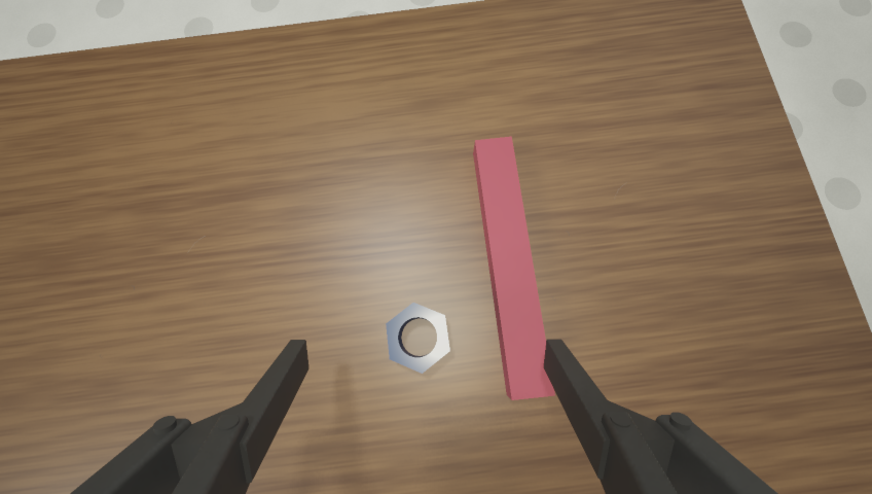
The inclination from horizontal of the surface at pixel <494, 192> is 0°.
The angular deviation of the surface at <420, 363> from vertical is 90°.
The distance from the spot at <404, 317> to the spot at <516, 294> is 4.9 centimetres.
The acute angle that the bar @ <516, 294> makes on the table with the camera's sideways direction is 84°.
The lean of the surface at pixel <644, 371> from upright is 90°.
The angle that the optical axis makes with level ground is 76°.
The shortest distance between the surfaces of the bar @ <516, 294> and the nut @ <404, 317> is 2.3 centimetres.
